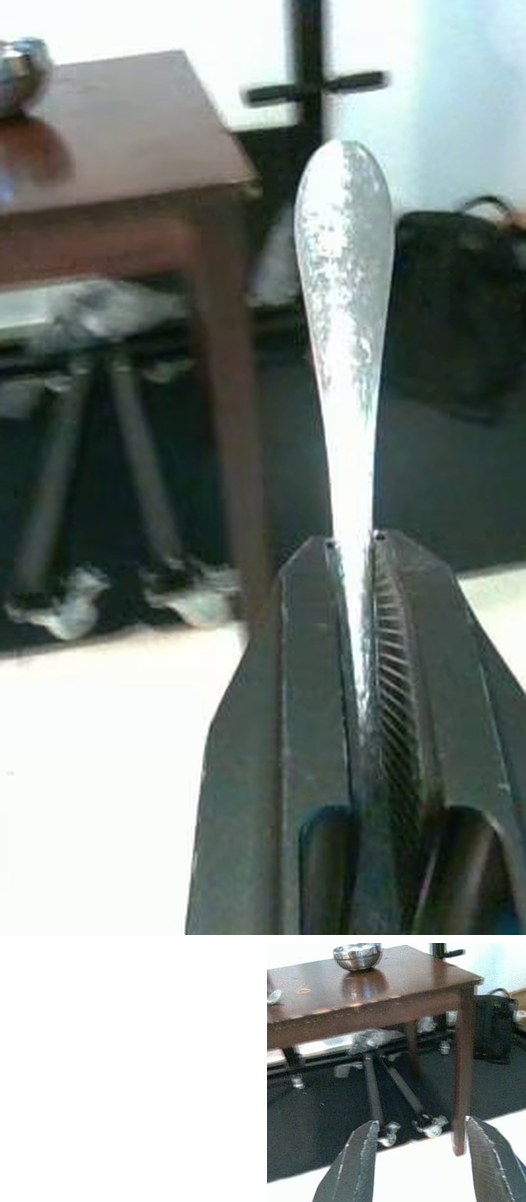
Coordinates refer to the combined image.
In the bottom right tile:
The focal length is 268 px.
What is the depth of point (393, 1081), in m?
1.267
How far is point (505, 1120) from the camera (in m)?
1.120
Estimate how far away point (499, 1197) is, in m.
0.075
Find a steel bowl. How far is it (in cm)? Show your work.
Position in the image: (358, 954)
Edge pixels: (336, 961), (381, 952)
Span in pixels = √((381 - 336)² + (961 - 952)²) = 46 px
Actual span ≈ 13.9 cm
Depth = focal length · actual span / span in pixels = 268 · 13.9 / 46 = 81.0 cm
